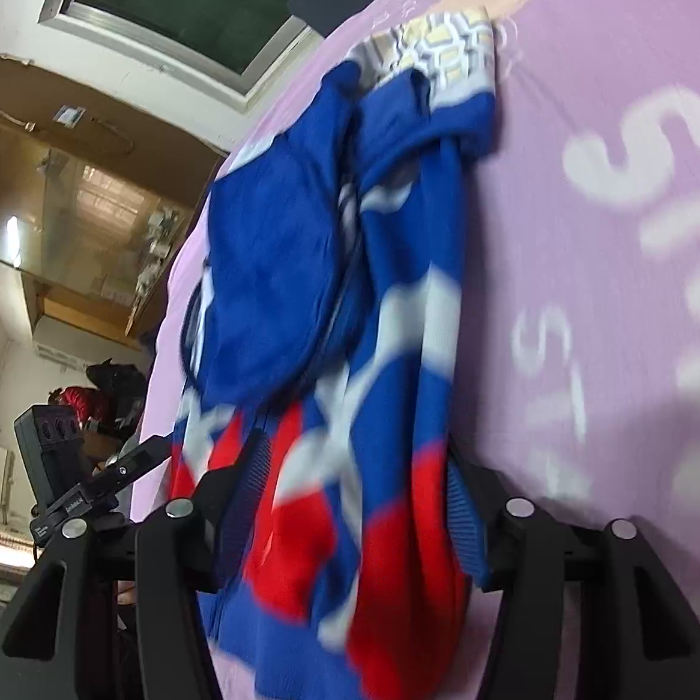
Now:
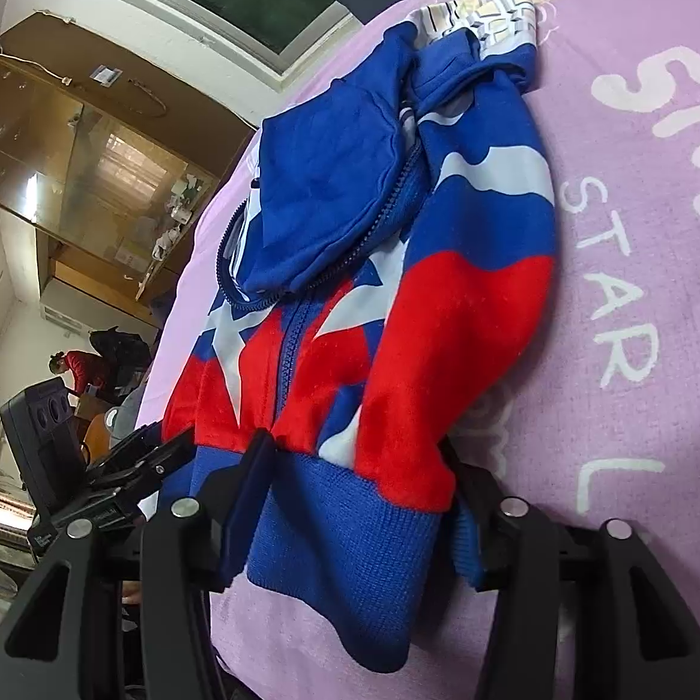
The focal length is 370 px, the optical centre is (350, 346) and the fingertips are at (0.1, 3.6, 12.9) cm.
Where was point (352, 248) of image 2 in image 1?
[294, 380]
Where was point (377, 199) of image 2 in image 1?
[314, 327]
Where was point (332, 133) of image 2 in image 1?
[274, 211]
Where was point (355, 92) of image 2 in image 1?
[292, 161]
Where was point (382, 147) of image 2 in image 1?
[320, 251]
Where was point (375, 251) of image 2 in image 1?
[321, 378]
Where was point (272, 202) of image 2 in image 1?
[222, 293]
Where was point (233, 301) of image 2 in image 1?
[200, 393]
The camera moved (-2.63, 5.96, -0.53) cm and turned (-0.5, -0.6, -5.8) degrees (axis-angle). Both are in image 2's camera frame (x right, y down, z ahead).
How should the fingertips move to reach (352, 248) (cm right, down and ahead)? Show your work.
In image 1: (294, 380)
Lens distortion: small
Without the rotation = (294, 380) rotated by (0.5, 0.6, 5.8) degrees = (295, 371)
Parallax in y = 371 - 248 = 123 px
Pixels from centre = 371 - 346 = 25 px
Depth = (focal length * move down - pixels from centre * move ahead) / parallax = (370 * 5.96 - 25 * (-0.53)) / 123 = (2205.2 - (-13.25)) / 123 = 2218.45 / 123 = 18.0 cm
Right of the camera = (x - centre x) * depth / focal length = (352 - 350) * 18.0 / 370 = 0.1 cm
Down from the camera = (y - centre y) * depth / focal length = (248 - 346) * 18.0 / 370 = -4.8 cm
Offset = (right, down, depth) - fingertips = (0.1, -4.8, 18.0) - (0.1, 3.6, 12.9) = (0.0, -8.4, 5.1) cm
Between the fingers? no
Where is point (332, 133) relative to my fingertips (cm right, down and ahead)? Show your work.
In image 1: (274, 211)
Lens distortion: too large to triangulate
Depth ≈ 24.3 cm
Right of the camera ≈ -1.3 cm
Down from the camera ≈ -15.9 cm
Offset = (right, down, depth) - fingertips = (-1.3, -15.9, 24.3) - (0.1, 3.6, 12.9) = (-1.4, -19.5, 11.4) cm
Between the fingers? no
